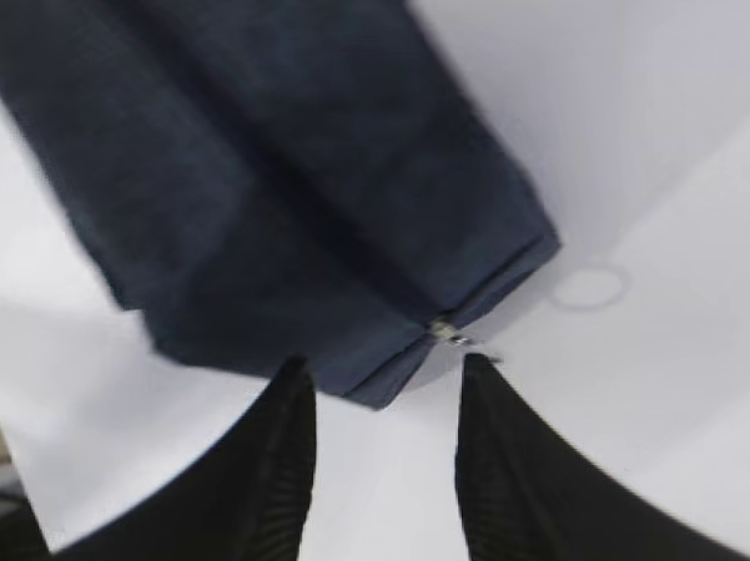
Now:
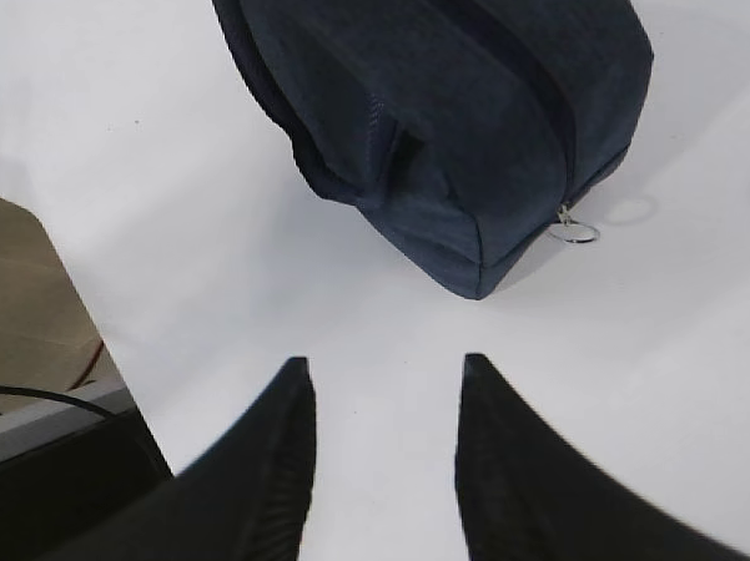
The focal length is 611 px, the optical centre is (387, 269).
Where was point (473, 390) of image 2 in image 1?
on the gripper
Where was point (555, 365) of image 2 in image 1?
hidden
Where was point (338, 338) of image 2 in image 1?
hidden
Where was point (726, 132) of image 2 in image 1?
[746, 170]
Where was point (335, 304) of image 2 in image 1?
[242, 405]
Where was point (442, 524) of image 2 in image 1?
out of view
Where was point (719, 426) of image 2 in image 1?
out of view
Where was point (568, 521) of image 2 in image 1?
on the gripper
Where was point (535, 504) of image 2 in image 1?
on the gripper
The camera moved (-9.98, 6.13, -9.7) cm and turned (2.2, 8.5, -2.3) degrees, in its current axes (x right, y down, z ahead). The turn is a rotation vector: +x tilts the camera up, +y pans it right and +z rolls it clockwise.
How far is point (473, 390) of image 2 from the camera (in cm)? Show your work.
Same point in image 1: it moves with the camera, so can't triangulate
Depth by eye ≈ 10.2 cm
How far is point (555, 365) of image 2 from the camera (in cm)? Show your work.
Same point in image 1: hidden, so can't triangulate
Depth by eye ≈ 39.4 cm
